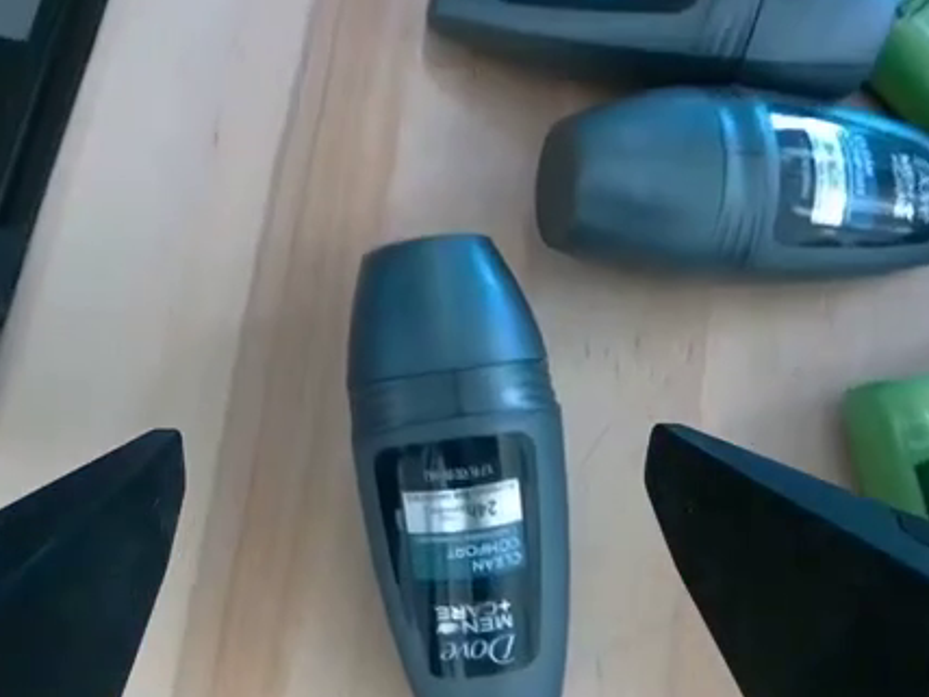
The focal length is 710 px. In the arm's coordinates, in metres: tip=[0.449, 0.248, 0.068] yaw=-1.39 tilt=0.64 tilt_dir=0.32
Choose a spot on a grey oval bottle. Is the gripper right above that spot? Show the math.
Grey oval bottle: pixel (454, 470)
Spot straight below the gripper: (435, 488)
Offset right in the picture ≈ 0.004 m
Offset up in the picture ≈ 0.003 m
Picture right, in the arm's axes = (cos(yaw), sin(yaw)) = (cos(-1.39), sin(-1.39)) = (0.180, -0.984)
Picture up, in the arm's axes = (-sin(yaw), cos(yaw)) = (0.984, 0.180)
Move = offset right · picture right + offset up · picture up = 0.004 · (0.180, -0.984) + 0.003 · (0.984, 0.180) = (0.004, -0.003) m
Goal = tip + move = (0.449, 0.248) + (0.004, -0.003) = (0.453, 0.245) m
Distance to move = √(0.004² + (-0.003)²) = 0.005 m
Lined up (within 0.02 m)? 0.005 < 0.02, so yes
